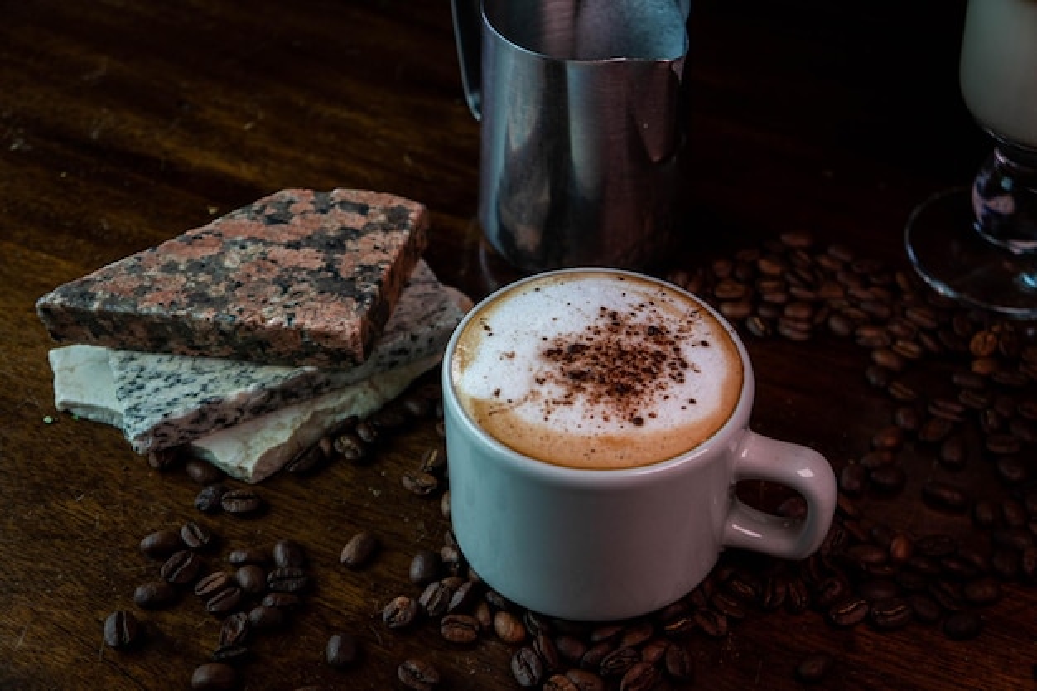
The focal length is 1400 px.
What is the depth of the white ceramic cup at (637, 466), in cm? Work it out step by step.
Opposite edges: (449, 478), (836, 478)
True size ≈ 10.7 cm
Apparent size = 836 - 449 = 387 px
Depth = focal length × true size / apparent size = 1400 × 10.7 / 387 = 38.7 cm
